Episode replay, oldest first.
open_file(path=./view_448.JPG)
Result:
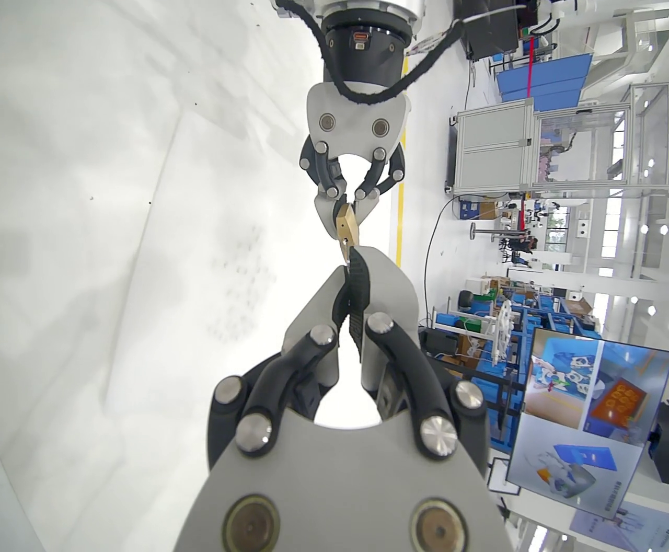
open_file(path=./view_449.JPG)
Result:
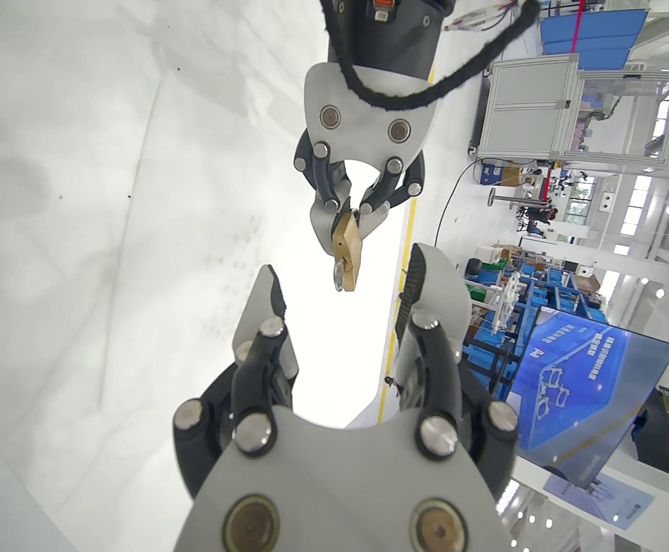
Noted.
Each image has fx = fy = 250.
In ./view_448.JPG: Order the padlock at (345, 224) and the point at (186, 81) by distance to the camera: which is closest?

That would be the padlock at (345, 224).

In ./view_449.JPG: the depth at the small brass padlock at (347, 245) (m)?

Maybe 0.16 meters.

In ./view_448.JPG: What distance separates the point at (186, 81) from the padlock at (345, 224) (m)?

Close to 0.23 meters.

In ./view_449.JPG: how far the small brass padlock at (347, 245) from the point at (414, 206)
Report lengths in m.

Approximately 2.13 meters.

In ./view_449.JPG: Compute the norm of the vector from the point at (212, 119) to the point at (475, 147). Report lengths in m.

Close to 3.47 meters.

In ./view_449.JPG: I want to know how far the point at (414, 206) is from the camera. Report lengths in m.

2.14 meters, roughly.

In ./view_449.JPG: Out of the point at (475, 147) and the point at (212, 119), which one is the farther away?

It would be the point at (475, 147).

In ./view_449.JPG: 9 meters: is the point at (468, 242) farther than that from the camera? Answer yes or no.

No

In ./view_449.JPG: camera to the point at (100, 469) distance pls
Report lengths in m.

The camera is 0.22 meters from the point at (100, 469).

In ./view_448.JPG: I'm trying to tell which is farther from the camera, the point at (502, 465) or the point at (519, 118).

The more distant is the point at (519, 118).

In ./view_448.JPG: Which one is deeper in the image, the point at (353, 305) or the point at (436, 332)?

My answer is the point at (436, 332).

